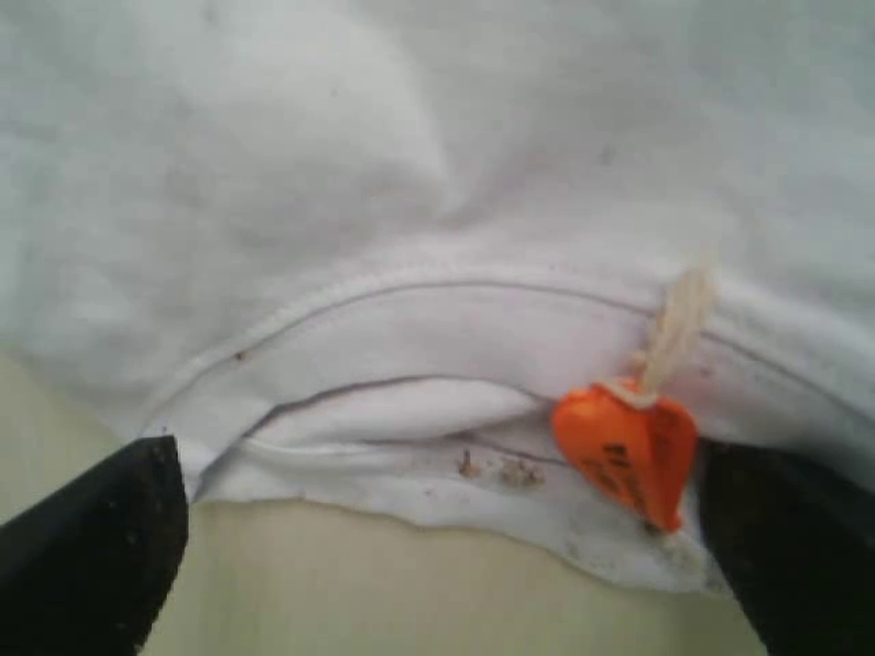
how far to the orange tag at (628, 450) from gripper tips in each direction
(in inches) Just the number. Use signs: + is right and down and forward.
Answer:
[+1.1, -0.5, -0.4]
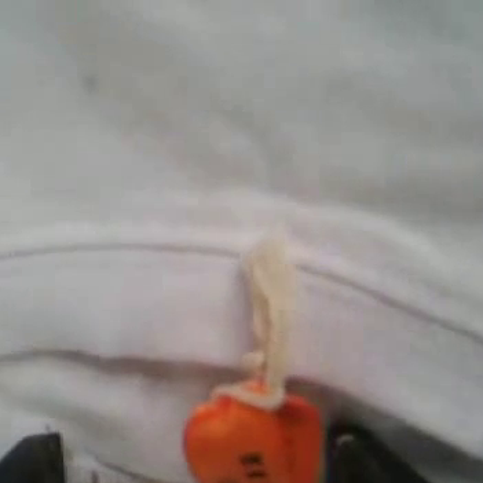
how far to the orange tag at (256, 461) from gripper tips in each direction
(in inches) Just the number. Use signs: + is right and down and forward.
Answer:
[+0.4, -0.3, -0.2]
